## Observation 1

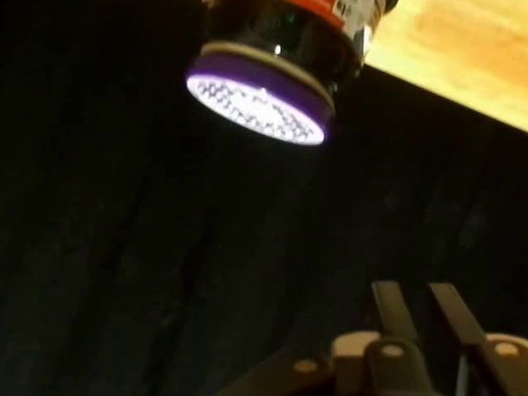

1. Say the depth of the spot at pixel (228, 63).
25.1 centimetres
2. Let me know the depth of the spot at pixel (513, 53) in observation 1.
42.9 centimetres
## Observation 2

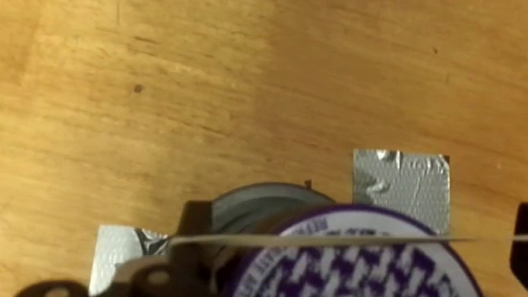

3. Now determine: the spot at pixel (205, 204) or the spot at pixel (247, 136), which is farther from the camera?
the spot at pixel (247, 136)
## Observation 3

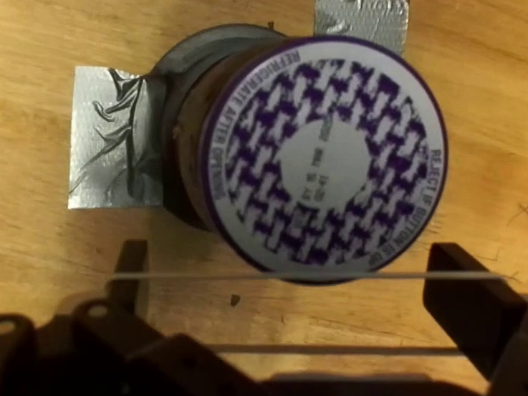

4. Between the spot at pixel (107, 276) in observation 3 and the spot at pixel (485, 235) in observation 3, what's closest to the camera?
the spot at pixel (107, 276) in observation 3
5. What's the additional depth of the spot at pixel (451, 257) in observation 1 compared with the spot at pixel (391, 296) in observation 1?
68.3 centimetres
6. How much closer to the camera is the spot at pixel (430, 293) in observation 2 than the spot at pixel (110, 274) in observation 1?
66.0 centimetres
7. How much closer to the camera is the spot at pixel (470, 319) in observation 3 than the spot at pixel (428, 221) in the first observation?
70.4 centimetres
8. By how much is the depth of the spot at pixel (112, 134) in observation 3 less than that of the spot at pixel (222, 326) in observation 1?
57.1 centimetres
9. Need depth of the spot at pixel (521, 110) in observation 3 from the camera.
29.4 centimetres
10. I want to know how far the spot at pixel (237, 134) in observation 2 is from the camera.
26.7 centimetres
